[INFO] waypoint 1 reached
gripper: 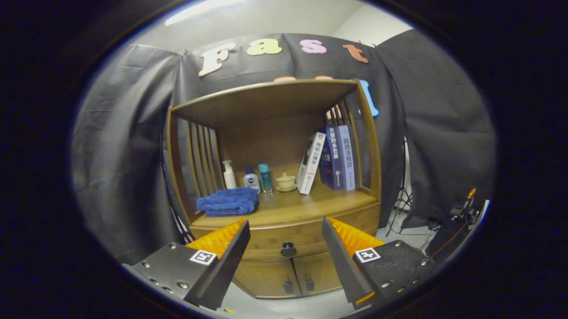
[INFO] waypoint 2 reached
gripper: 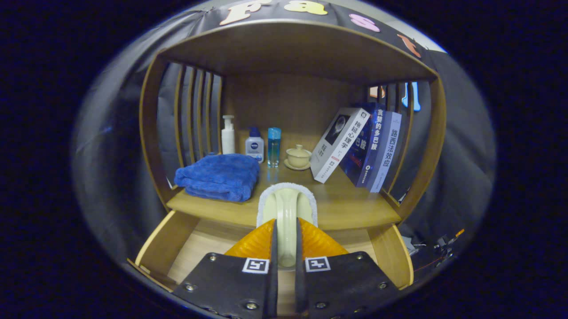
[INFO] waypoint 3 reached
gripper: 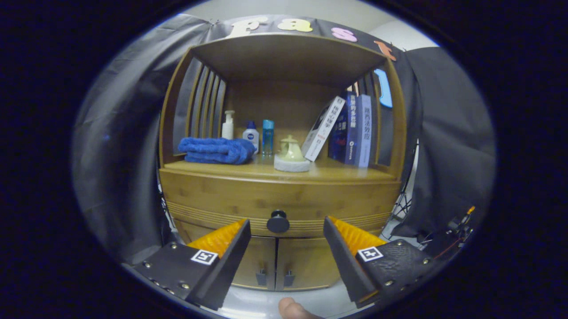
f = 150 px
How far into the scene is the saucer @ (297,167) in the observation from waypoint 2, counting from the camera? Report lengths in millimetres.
Roughly 446 mm.
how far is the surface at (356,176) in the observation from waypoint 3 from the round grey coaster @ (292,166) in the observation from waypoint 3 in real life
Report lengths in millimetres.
My estimate is 133 mm.
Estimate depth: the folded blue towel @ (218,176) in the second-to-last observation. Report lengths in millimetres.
Roughly 268 mm from the viewpoint.
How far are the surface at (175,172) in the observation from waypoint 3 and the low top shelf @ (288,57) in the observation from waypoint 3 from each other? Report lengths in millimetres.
Roughly 472 mm in a straight line.
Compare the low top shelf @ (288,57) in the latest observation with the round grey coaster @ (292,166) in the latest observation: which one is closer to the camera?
The round grey coaster, I think.
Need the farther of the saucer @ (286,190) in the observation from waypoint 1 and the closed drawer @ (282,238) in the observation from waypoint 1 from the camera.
Probably the saucer.
